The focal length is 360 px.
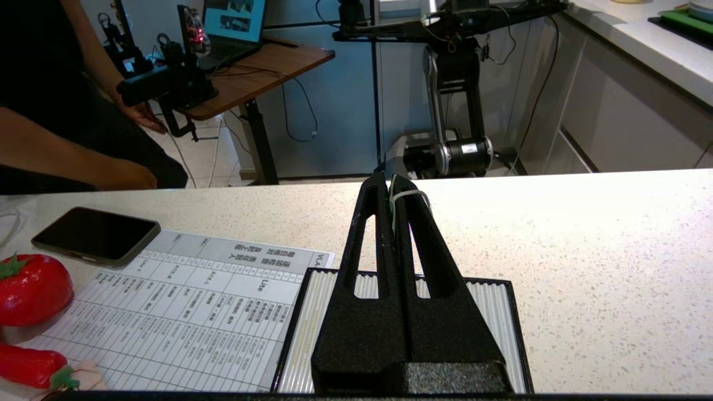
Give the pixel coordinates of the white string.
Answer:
(402, 194)

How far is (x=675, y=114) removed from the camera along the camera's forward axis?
0.84 m

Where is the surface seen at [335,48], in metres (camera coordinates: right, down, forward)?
(-0.090, -0.661, 1.532)

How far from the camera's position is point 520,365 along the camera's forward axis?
0.629 ft

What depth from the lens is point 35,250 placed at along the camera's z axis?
19.62 inches

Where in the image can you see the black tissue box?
(490, 312)

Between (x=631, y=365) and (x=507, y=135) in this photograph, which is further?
(x=507, y=135)

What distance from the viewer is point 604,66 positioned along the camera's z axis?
1.08m

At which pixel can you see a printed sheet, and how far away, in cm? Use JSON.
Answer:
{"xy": [184, 312], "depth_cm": 41.2}

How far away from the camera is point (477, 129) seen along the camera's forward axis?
52.98 inches

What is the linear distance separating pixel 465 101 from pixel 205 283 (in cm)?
128.6

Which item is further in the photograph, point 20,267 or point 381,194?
point 20,267

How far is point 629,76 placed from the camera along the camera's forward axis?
0.98 metres

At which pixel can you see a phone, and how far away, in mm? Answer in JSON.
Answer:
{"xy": [95, 235], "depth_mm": 502}

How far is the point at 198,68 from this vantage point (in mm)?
949

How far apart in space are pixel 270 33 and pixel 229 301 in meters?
1.30

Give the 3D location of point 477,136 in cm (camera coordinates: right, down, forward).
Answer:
(43.4, -24.6, 131.3)

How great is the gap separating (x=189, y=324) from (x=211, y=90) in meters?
0.79

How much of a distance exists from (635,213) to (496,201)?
0.558ft

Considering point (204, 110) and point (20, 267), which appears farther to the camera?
point (204, 110)

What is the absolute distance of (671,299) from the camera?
37.1 centimetres
